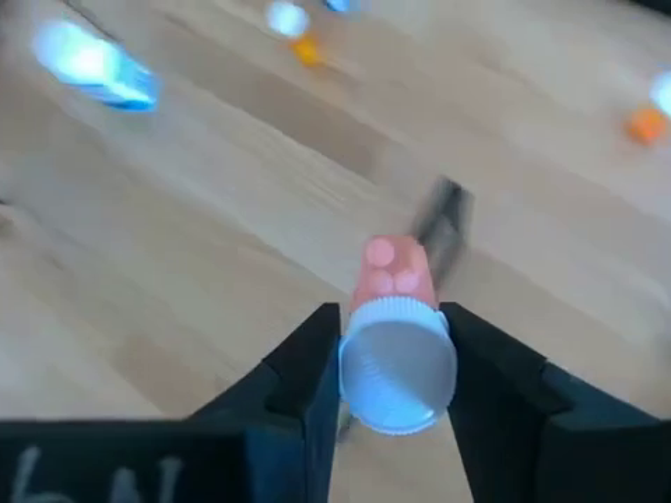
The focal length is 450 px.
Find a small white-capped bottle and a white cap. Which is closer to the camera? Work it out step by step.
Small white-capped bottle: pixel (90, 63), depth ≈ 35.5 cm
White cap: pixel (397, 356), depth ≈ 9.1 cm
Compare the depths: 9.1 < 35.5
Closer: white cap
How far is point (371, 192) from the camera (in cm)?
36.4
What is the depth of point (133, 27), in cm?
50.8
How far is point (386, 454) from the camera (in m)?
0.375
